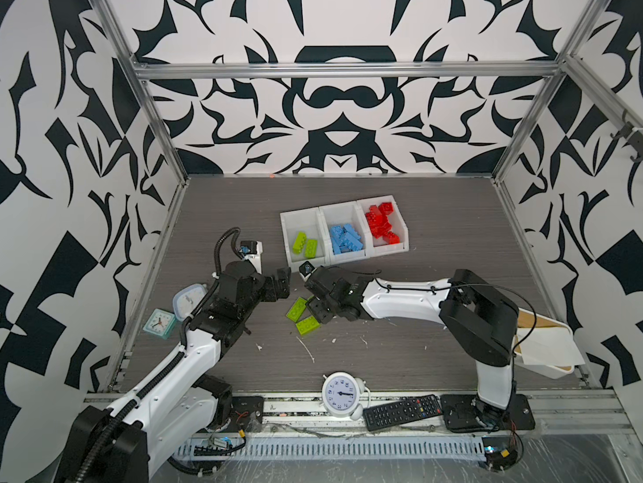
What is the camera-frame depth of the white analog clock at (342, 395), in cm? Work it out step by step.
True span: about 8.8 cm
Edges: (322, 395), (361, 395)
Span in the image = 361 - 322 = 39 px
Focal length: about 330 px
Depth = focal length * true span / span in the image = 330 * 8.8 / 39 = 74.5 cm
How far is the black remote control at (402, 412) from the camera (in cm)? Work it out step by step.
True span: about 18.2 cm
Edges: (364, 420), (441, 403)
Span in the image = sqrt((441 - 364)^2 + (420 - 403)^2) = 79 px
Depth = focal length * true span / span in the image = 330 * 18.2 / 79 = 76.0 cm
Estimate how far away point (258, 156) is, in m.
1.216
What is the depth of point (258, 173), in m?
1.277
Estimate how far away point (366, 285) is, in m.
0.662
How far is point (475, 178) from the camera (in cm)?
127.9
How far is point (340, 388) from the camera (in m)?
0.769
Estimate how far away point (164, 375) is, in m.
0.488
